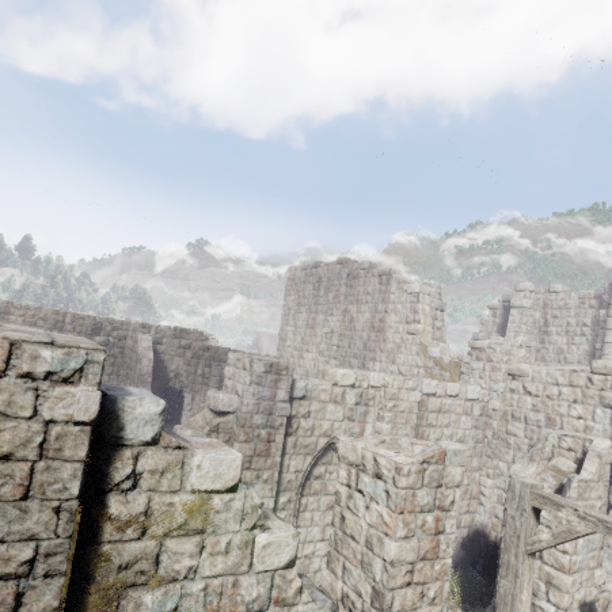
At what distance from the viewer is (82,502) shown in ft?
13.0

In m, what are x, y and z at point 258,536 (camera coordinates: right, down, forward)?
(-0.58, 2.75, 5.05)

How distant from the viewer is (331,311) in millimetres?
24403

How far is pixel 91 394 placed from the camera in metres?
3.69

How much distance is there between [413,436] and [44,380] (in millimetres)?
11654

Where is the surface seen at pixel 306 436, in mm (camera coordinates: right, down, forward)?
(-46, 3516, 11531)

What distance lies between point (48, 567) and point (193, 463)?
157cm

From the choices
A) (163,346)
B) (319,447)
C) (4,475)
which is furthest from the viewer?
(163,346)

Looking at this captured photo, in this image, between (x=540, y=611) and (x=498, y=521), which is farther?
(x=498, y=521)

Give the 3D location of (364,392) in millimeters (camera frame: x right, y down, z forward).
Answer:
(1629, 2562, 12694)

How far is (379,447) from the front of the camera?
669cm

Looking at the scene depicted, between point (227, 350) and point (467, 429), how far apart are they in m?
14.6

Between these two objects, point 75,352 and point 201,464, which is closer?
point 75,352

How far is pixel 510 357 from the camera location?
16.2m

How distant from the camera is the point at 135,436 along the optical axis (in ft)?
13.9

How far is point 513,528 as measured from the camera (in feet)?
19.8

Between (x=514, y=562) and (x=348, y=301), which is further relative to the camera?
(x=348, y=301)

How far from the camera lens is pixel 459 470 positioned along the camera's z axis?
6.66m

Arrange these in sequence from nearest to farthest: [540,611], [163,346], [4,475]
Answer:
[4,475] → [540,611] → [163,346]

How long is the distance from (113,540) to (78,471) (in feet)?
3.26

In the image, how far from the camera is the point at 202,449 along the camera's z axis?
4.81m

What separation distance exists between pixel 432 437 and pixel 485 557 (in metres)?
4.90

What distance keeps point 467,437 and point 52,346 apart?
48.0 feet
